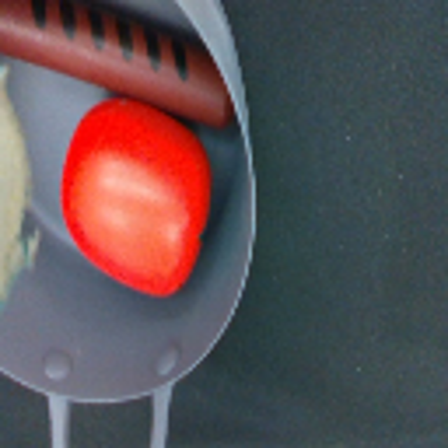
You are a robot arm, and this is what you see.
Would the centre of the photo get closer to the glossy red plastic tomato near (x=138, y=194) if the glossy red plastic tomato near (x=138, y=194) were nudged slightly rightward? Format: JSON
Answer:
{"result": "yes"}
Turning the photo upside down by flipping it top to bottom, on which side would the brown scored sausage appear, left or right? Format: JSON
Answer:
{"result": "left"}
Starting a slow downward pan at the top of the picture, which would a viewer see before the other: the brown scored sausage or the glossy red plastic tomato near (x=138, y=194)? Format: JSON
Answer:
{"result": "the brown scored sausage"}
